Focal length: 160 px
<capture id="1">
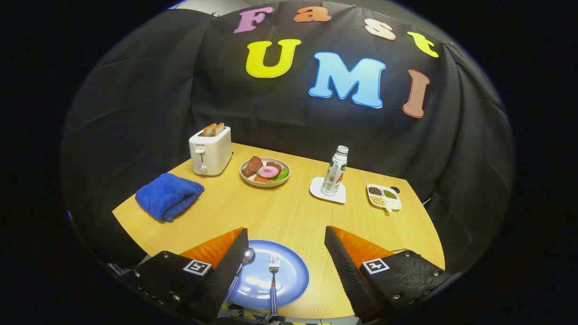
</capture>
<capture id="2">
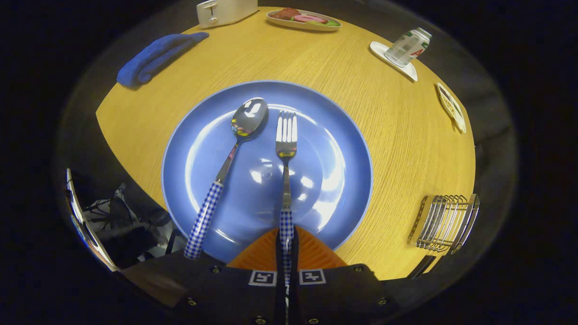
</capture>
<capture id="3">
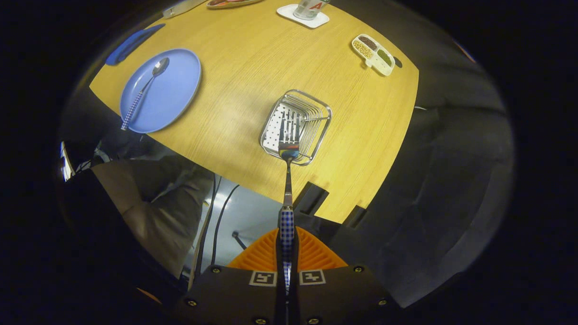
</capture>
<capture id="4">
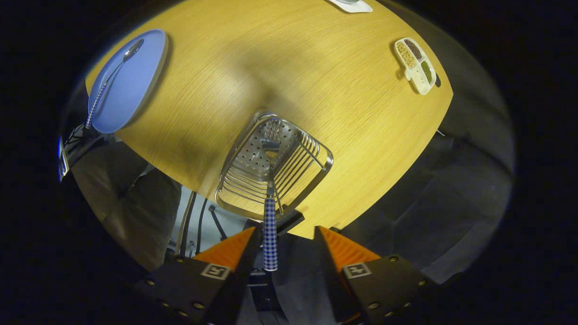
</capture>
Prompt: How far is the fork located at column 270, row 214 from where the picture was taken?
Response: Approx. 136 mm.

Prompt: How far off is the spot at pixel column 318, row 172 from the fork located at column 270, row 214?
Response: Approx. 145 mm.

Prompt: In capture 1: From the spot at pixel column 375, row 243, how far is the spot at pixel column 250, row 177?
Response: Approx. 509 mm.

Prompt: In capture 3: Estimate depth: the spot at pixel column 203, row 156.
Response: Approx. 264 mm.

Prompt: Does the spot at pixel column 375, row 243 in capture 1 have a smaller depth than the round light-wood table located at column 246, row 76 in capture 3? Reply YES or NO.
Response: NO.

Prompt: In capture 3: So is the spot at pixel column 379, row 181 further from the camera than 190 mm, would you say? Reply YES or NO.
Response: YES.

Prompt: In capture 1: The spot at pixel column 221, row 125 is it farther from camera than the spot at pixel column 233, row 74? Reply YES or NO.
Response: NO.

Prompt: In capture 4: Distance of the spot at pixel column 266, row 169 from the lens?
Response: Approx. 238 mm.

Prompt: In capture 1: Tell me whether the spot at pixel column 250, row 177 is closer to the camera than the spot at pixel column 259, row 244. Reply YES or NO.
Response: NO.

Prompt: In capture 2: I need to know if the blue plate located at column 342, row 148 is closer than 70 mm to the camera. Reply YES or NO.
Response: NO.

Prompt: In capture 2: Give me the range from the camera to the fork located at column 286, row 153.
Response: Approx. 154 mm.

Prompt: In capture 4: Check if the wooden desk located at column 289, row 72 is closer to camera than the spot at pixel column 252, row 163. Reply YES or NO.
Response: YES.

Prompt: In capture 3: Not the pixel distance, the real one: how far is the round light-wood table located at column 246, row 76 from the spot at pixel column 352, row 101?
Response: Approx. 243 mm.

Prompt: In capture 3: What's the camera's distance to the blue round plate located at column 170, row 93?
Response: Approx. 209 mm.

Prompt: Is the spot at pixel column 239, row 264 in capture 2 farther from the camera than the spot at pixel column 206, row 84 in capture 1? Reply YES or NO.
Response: NO.

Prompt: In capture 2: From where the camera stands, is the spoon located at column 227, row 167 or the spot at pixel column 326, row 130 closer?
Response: The spoon located at column 227, row 167.

